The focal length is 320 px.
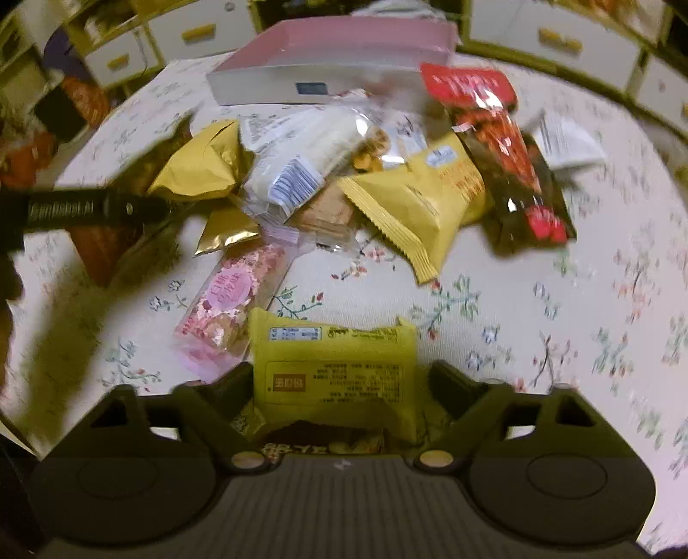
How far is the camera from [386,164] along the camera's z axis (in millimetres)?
222

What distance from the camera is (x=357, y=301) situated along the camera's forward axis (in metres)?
0.191

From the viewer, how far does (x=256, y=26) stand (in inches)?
24.35

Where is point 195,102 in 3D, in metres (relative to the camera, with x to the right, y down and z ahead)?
(-0.192, -0.247, 0.333)

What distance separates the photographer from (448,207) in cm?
17.6

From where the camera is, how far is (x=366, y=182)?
0.182 meters

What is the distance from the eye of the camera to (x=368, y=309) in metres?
0.188

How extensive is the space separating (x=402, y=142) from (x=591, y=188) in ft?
0.582

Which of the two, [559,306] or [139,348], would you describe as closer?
[559,306]

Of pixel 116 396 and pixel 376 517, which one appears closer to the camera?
pixel 376 517

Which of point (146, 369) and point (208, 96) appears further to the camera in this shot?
point (208, 96)

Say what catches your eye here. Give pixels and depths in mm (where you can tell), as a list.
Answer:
- yellow packet (336, 374): 119 mm
- clear-wrapped white roll (300, 158)
- pink packet (232, 301): 186 mm
- yellow ridged bag (412, 201): 175 mm
- red-and-black bag (503, 145): 177 mm
- gold foil bag (201, 168): 191 mm

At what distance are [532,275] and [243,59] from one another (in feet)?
1.314

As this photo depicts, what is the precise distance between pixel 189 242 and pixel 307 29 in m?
0.375

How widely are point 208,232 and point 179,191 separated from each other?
0.037 meters

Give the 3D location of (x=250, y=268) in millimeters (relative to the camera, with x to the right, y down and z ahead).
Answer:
(-57, -15, 195)

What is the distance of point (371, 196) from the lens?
18.5cm

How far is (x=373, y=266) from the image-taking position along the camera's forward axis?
200 millimetres
